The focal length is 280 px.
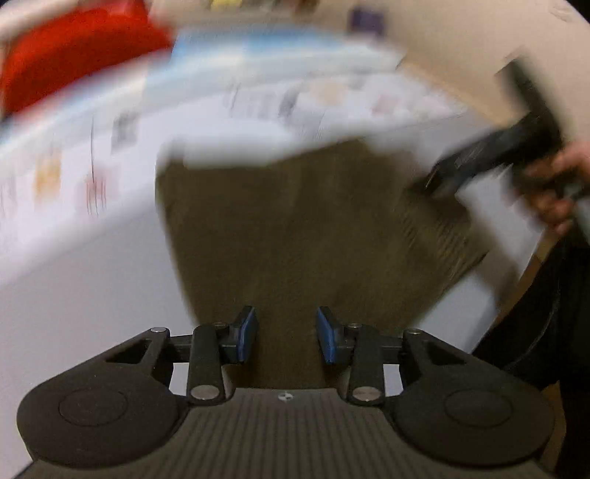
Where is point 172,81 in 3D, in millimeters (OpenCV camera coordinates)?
(-255, -367, 483)

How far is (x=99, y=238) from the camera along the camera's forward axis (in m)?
0.254

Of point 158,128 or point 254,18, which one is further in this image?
point 254,18

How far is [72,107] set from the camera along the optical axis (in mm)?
427

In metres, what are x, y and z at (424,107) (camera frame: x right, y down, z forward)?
(0.334, -0.342, 0.542)

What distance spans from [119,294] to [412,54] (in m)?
1.663

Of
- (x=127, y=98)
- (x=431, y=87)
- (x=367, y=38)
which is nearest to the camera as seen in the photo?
(x=127, y=98)

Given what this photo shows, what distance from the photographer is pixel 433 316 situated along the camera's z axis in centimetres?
23.6

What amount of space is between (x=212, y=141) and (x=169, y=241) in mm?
188

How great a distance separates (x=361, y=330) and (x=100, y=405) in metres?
0.091

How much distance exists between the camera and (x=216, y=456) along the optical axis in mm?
40

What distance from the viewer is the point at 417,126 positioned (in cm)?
46.8

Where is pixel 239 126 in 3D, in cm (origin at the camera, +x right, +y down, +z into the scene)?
(-7.6, -19.1, 39.6)

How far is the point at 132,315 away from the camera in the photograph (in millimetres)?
212

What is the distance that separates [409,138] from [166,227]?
0.426 meters

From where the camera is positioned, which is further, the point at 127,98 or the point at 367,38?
the point at 367,38

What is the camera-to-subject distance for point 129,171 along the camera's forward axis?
31.9 cm

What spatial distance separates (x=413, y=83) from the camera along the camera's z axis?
0.648 metres

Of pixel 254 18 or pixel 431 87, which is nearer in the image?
pixel 431 87

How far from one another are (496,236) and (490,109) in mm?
1110

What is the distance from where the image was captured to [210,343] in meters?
0.087

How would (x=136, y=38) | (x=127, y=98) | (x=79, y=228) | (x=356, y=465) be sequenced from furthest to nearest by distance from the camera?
(x=136, y=38)
(x=127, y=98)
(x=79, y=228)
(x=356, y=465)

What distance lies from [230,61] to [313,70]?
213mm
